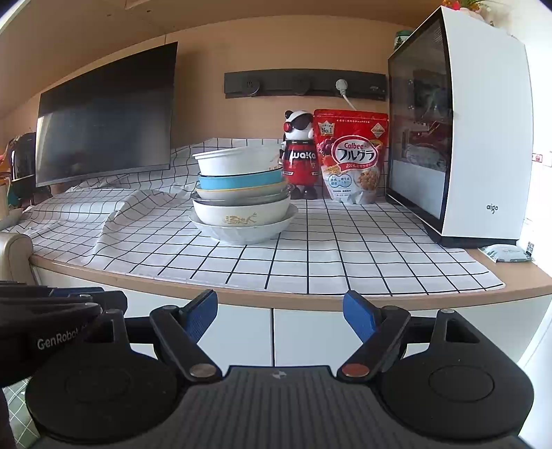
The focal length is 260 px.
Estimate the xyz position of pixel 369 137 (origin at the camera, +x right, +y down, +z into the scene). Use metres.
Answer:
(0.254, -0.239, 0.652)

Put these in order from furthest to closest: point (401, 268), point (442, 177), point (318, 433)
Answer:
point (442, 177), point (401, 268), point (318, 433)

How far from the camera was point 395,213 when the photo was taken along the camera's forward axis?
58.8 cm

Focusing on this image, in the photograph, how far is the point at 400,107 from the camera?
56.4 cm

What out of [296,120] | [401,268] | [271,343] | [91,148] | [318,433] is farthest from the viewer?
[91,148]

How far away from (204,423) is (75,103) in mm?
1158

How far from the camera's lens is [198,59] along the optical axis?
730mm

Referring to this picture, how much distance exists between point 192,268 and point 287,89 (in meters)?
0.620

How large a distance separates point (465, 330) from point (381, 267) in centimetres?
28.2

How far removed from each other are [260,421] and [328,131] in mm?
677

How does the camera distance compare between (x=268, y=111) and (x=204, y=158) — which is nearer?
(x=204, y=158)

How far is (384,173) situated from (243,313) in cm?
60.6

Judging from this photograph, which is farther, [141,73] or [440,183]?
[141,73]

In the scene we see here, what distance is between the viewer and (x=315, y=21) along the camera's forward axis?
0.642 m

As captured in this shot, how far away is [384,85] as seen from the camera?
0.666m

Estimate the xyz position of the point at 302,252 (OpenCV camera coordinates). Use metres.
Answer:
(0.039, 0.042, 0.386)

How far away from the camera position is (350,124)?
637 mm

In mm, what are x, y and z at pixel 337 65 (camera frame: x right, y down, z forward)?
(188, -491, 682)

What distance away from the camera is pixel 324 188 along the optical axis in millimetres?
735

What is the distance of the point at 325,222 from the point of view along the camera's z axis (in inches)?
20.56

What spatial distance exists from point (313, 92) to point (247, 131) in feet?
0.786

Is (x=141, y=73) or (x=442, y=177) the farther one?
(x=141, y=73)

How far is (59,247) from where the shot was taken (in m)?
0.391
